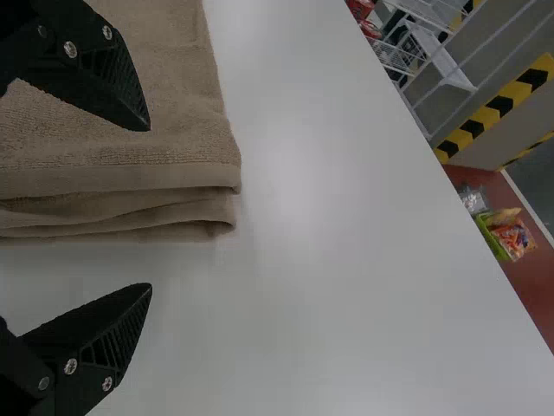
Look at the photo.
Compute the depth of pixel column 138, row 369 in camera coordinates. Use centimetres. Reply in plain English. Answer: The depth of pixel column 138, row 369 is 18.9 cm.
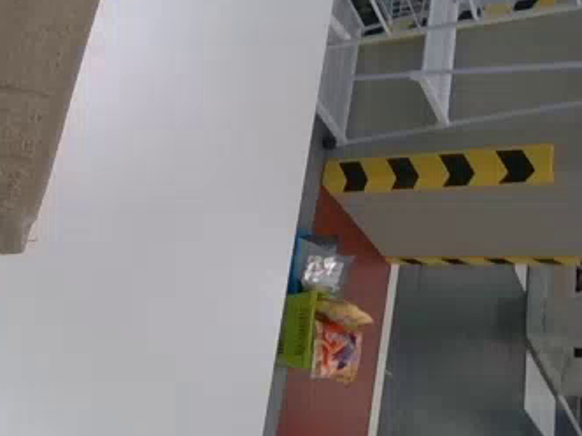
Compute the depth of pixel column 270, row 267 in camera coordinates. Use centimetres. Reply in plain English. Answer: The depth of pixel column 270, row 267 is 61.0 cm.
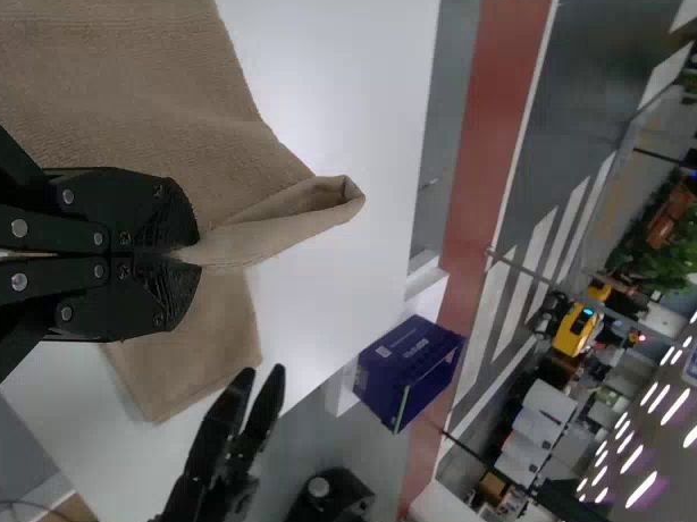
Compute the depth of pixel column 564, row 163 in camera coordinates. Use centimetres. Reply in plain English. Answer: The depth of pixel column 564, row 163 is 431.0 cm.
